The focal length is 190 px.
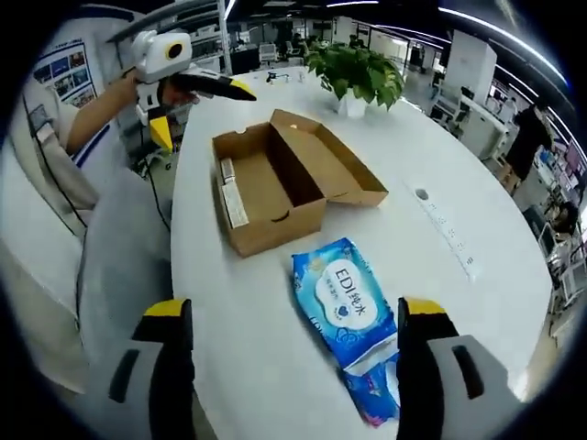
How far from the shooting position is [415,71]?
11.319 feet

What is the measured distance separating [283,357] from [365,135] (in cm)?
64.8

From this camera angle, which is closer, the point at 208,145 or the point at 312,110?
the point at 208,145

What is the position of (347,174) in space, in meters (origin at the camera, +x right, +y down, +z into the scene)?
(0.122, -0.097, 0.428)

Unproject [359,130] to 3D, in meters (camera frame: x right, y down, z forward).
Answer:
(0.227, -0.298, 0.596)

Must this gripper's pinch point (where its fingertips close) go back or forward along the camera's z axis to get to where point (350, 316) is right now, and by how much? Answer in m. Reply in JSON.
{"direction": "forward", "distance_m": 0.104}

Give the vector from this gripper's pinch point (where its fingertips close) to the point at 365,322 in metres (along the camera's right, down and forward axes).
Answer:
(0.087, 0.091, 0.098)

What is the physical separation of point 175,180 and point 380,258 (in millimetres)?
538

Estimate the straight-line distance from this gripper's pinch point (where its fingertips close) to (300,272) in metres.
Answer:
0.146

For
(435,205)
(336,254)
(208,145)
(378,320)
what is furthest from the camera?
(208,145)

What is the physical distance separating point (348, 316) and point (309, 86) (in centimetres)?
113.2

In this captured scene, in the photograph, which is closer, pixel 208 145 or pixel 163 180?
pixel 208 145

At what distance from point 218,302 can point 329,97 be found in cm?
94.3

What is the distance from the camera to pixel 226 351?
0.755ft

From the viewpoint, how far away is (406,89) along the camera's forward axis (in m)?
3.449

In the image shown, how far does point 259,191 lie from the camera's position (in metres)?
0.421

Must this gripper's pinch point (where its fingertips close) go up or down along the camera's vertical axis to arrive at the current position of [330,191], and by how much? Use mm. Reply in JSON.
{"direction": "up", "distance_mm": 98}

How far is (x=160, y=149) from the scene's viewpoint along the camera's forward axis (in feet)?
5.799

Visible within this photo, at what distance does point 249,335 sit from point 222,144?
42.3 cm

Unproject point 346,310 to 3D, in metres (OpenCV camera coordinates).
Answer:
(0.072, 0.129, 0.238)

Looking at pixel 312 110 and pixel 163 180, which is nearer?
pixel 312 110

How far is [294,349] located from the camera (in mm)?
236

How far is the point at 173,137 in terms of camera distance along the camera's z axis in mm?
1941

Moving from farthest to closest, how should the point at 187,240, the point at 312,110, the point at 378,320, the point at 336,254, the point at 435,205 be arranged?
the point at 312,110
the point at 435,205
the point at 187,240
the point at 336,254
the point at 378,320

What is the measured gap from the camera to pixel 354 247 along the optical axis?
11.48 inches

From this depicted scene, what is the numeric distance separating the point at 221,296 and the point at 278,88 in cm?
106.3

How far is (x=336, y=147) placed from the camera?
1.541 feet
